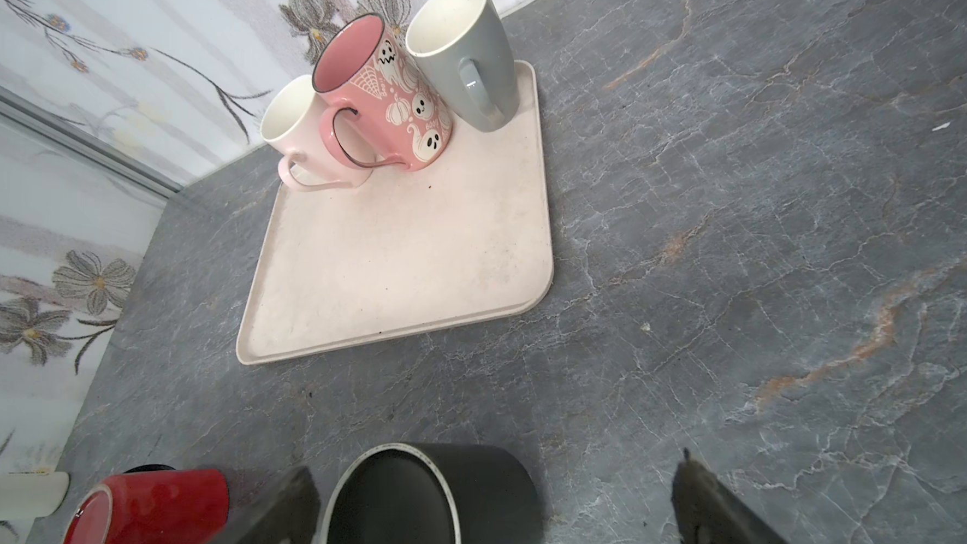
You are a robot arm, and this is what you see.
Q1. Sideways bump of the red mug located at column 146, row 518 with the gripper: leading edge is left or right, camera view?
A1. Left.

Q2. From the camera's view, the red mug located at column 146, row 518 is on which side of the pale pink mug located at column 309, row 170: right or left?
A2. Left.

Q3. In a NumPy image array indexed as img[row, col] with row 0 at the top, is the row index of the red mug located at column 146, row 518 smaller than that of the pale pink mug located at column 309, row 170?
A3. No.

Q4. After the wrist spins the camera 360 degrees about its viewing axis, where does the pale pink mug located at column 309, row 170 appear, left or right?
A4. Left.

